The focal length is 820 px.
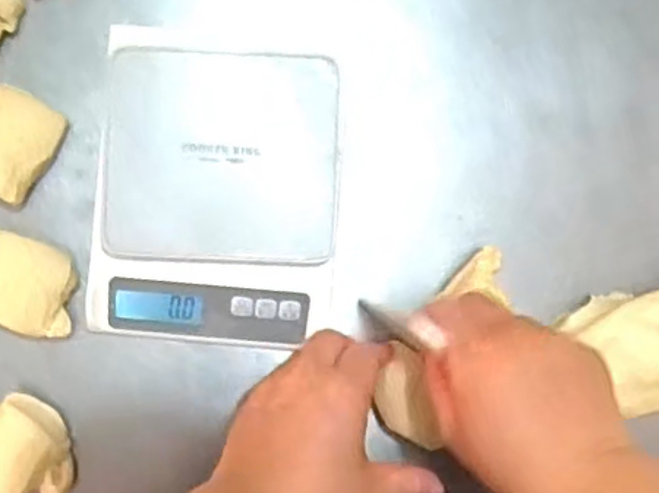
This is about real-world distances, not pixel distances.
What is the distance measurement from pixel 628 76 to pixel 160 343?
0.341m

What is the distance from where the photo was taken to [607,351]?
0.510 meters

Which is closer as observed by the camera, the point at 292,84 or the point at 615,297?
the point at 292,84

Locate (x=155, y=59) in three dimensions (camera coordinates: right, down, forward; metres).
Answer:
(-0.101, -0.109, 0.466)

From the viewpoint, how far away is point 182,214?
479 mm

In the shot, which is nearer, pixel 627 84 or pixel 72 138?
pixel 72 138

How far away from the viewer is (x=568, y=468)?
394 mm

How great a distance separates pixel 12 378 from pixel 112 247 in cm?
11.1

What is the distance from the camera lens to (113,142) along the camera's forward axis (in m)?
0.468

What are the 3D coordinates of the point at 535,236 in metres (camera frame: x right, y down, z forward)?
(0.127, -0.006, 0.539)

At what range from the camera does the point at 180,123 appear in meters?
0.471

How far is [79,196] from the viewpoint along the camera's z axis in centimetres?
50.1

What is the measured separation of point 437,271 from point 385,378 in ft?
0.259

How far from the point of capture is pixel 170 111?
1.539ft

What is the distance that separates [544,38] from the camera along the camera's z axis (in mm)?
549

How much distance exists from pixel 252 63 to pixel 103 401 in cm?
23.5

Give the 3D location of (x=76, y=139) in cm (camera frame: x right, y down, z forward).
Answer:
(-16.1, -6.8, 50.5)

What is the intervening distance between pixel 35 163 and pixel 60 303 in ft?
0.286

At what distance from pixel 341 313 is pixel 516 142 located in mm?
155

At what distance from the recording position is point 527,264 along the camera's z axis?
0.537 metres
